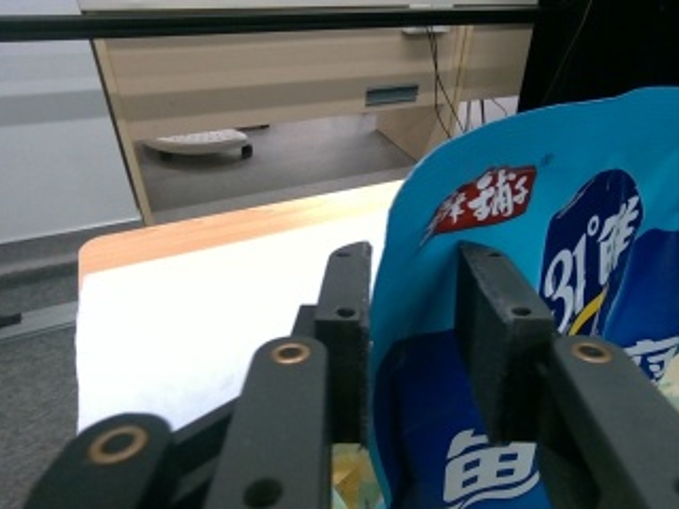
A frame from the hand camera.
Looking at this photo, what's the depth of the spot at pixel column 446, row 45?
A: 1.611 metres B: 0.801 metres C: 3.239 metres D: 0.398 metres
A
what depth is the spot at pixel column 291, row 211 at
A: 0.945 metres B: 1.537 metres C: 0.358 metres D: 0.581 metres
D
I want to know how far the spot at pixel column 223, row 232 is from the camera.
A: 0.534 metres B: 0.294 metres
A
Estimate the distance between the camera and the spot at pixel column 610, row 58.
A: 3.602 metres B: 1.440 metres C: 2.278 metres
B
